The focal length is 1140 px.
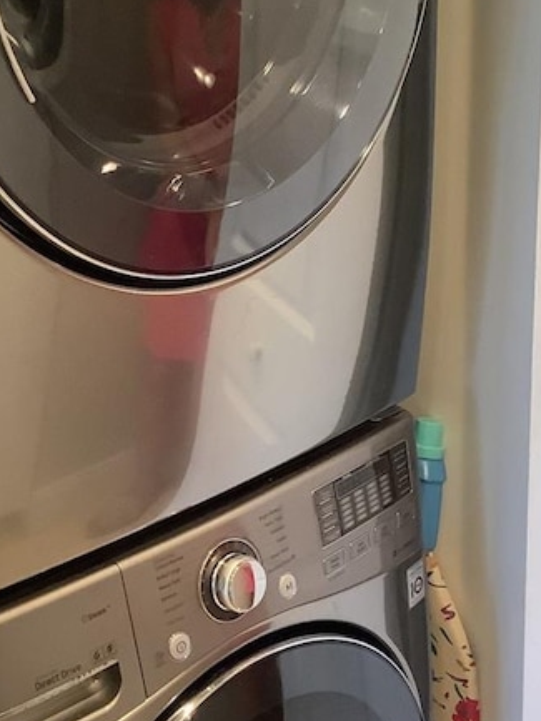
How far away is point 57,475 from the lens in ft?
2.95

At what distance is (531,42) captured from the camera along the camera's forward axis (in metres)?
1.22

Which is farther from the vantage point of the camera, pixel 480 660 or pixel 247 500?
pixel 480 660

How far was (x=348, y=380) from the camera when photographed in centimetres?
114

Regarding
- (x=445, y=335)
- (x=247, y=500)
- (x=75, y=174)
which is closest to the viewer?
(x=75, y=174)

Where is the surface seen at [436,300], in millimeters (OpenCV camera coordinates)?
(198, -71, 1376)

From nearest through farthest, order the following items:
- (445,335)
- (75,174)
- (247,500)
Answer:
(75,174)
(247,500)
(445,335)

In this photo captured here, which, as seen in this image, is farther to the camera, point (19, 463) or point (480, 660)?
point (480, 660)

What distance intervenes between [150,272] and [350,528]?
0.41 metres

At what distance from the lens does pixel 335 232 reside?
3.51 feet

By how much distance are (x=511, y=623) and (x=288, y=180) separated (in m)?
0.70

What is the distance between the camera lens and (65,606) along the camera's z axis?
94 centimetres

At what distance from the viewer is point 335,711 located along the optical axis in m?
1.19

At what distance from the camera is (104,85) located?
849 mm

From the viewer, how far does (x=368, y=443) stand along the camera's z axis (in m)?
1.22

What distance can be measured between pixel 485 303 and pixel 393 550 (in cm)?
31

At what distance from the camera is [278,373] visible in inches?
41.5

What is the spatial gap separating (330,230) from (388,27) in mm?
187

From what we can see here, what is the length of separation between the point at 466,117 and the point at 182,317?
0.52 meters

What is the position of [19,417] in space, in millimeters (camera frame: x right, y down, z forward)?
(-190, 43, 857)

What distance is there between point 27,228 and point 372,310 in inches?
16.8

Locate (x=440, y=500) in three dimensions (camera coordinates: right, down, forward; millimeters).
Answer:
(210, 173, 1420)

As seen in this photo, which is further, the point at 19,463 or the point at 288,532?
the point at 288,532
